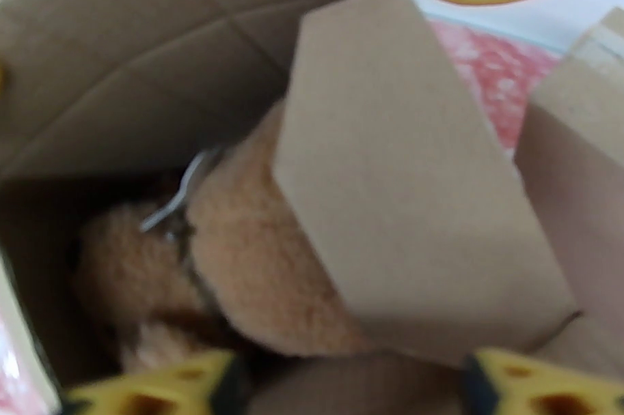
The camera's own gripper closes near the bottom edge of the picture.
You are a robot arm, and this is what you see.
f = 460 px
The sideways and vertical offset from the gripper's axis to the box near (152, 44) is 66 millimetres left and 56 millimetres up.
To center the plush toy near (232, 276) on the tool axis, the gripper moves 48 millimetres left and 31 millimetres down.
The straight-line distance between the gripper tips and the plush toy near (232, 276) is 88 millimetres.
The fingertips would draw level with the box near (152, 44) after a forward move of 75 millimetres.
